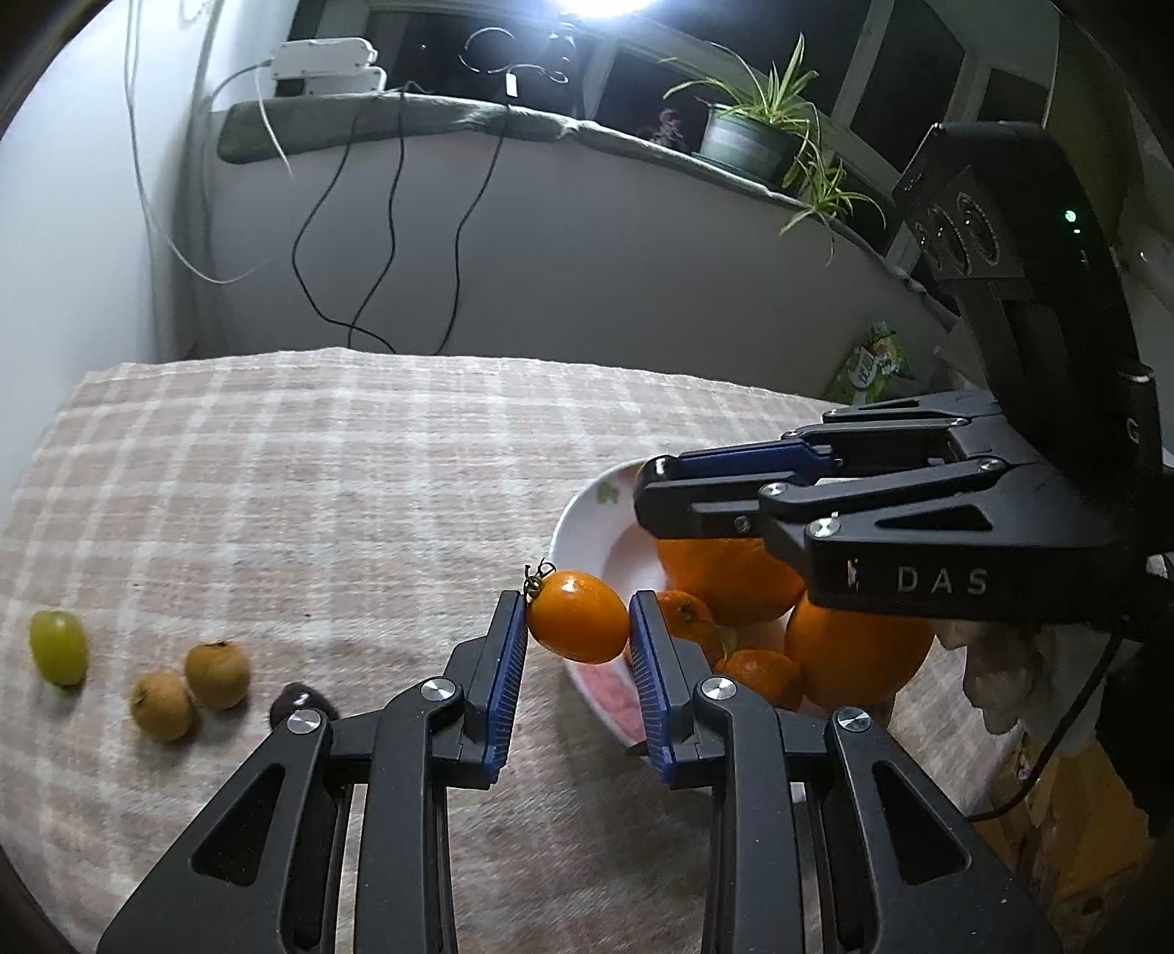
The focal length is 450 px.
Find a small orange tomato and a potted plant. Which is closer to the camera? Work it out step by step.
Small orange tomato: pixel (578, 615), depth: about 11.1 cm
Potted plant: pixel (756, 133), depth: about 49.1 cm
Comparison: 11.1 < 49.1
Closer: small orange tomato
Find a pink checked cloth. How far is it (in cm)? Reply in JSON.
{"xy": [331, 478], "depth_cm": 20.6}
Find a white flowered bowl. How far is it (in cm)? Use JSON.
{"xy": [580, 514], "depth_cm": 19.3}
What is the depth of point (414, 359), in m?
0.30
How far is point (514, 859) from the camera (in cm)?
11.1
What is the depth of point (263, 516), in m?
0.18
